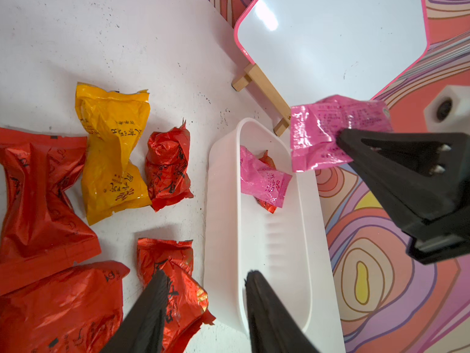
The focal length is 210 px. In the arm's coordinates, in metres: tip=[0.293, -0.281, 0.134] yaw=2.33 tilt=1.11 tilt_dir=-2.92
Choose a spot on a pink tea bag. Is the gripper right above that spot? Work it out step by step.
Pink tea bag: pixel (318, 120)
Where the gripper would land: (125, 275)
Offset right in the picture ≈ 0.101 m
Offset up in the picture ≈ 0.114 m
Picture right, in the arm's axes = (cos(yaw), sin(yaw)) = (cos(2.33), sin(2.33)) = (-0.688, 0.725)
Picture up, in the arm's axes = (-sin(yaw), cos(yaw)) = (-0.725, -0.688)
Move = offset right × picture right + offset up × picture up = 0.101 × (-0.688, 0.725) + 0.114 × (-0.725, -0.688) = (-0.152, -0.005) m
New position = tip + move = (0.293, -0.281) + (-0.152, -0.005) = (0.141, -0.286) m
Length of the move = √((-0.152)² + (-0.005)²) = 0.152 m
Lined up (within 0.02 m)? 0.152 ≥ 0.02, so no
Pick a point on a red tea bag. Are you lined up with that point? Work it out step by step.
Red tea bag: pixel (167, 156)
Where the gripper would land: (125, 275)
Offset right in the picture ≈ 0.027 m
Offset up in the picture ≈ 0.098 m
Picture right, in the arm's axes = (cos(yaw), sin(yaw)) = (cos(2.33), sin(2.33)) = (-0.688, 0.725)
Picture up, in the arm's axes = (-sin(yaw), cos(yaw)) = (-0.725, -0.688)
Move = offset right × picture right + offset up × picture up = 0.027 × (-0.688, 0.725) + 0.098 × (-0.725, -0.688) = (-0.090, -0.048) m
New position = tip + move = (0.293, -0.281) + (-0.090, -0.048) = (0.203, -0.329) m
Length of the move = √((-0.090)² + (-0.048)²) = 0.102 m
Lined up (within 0.02 m)? 0.102 ≥ 0.02, so no
